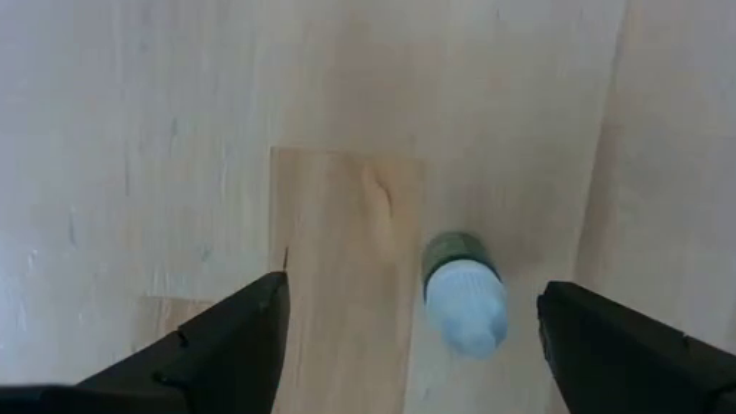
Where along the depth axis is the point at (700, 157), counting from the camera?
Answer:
approximately 4.7 in
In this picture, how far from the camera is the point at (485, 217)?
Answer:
approximately 5.0 in
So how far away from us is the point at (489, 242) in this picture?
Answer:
approximately 5.0 in
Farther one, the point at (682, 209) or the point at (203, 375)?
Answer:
the point at (682, 209)
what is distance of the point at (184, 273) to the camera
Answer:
approximately 5.3 in
